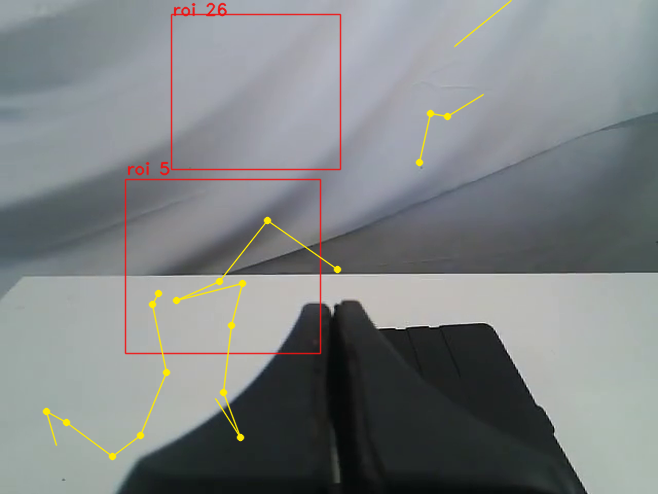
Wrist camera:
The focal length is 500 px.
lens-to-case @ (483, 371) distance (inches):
20.0
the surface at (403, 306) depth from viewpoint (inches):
27.3
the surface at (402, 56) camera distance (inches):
33.3
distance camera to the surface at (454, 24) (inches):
32.5
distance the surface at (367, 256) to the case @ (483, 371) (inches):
20.9
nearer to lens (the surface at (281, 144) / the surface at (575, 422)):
surface at (575, 422)
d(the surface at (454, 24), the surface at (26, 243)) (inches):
34.5
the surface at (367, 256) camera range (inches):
40.4
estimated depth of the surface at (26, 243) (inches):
38.6
